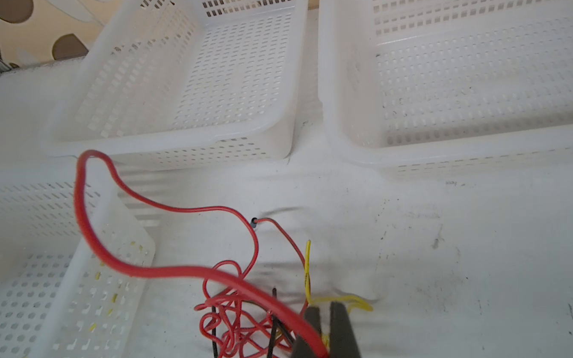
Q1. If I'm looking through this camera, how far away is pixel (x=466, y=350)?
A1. 20 centimeters

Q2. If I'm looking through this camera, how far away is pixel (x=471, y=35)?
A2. 32 centimeters

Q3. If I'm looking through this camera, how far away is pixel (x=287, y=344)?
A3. 24 centimeters

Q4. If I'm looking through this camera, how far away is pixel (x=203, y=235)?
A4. 33 centimeters

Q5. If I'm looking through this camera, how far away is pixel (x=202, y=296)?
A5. 29 centimeters

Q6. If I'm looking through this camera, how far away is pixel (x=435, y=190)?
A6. 26 centimeters

